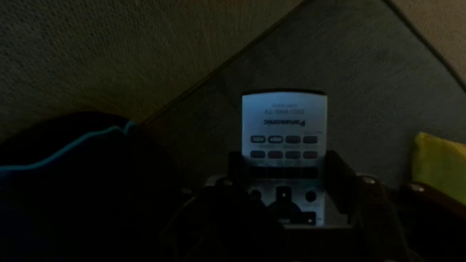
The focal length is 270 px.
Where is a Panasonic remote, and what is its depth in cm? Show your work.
Location: (284, 147)
Edges: (243, 156), (324, 157)
Apparent size = √((324 − 243)² + (157 − 156)²) = 81 px
Real size ≈ 4.8 cm
Depth = focal length × real size / apparent size = 270 × 4.8 / 81 = 16.0 cm
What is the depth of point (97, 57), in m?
0.216
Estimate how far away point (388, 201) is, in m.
0.101
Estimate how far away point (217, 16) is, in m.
0.270
